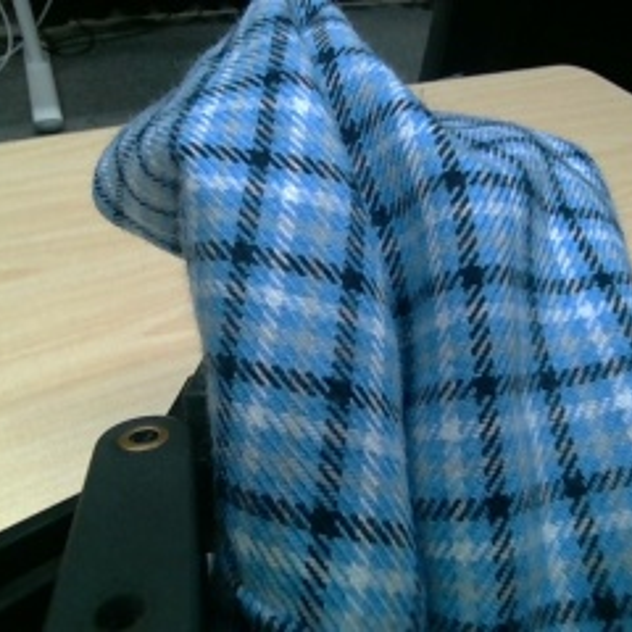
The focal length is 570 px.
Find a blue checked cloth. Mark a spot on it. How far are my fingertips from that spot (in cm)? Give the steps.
Where the fingertips would meet: at (396, 354), depth: about 11.4 cm
Blue checked cloth: at (446, 388), depth: about 6.1 cm
Forward = object depth - fingertip depth = 6.1 - 11.4 = -5.3 cm
Right of the fingertips: about 0.1 cm
Down from the fingertips: about 0.0 cm
Total distance = sqrt(forward^2 + right^2 + down^2) = sqrt((-5.3)^2 + 0.1^2 + 0.0^2) = 5.3 cm
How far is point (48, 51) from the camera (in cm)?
180.4
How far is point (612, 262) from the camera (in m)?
0.070
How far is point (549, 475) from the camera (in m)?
0.063
